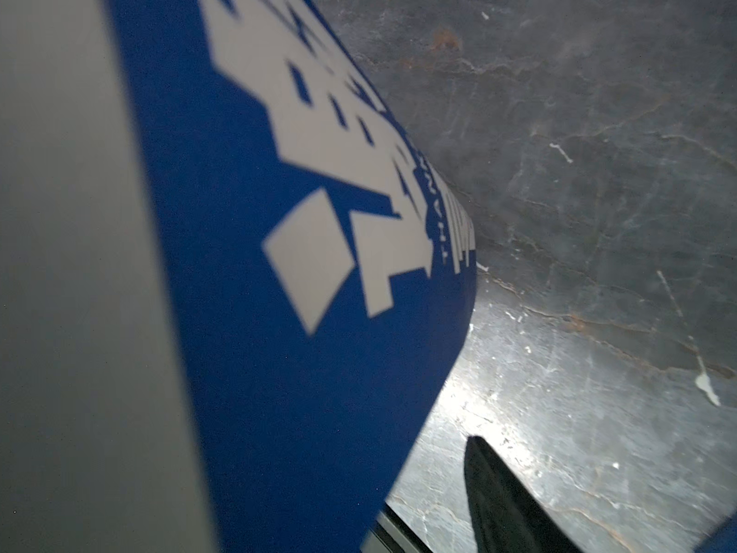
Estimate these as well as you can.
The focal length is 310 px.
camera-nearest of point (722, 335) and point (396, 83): point (722, 335)
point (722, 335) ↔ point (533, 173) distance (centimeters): 12.0
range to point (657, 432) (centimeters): 16.2
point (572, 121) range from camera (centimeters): 17.0
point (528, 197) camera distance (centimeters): 18.1
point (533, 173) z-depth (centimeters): 17.9
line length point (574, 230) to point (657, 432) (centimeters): 11.0
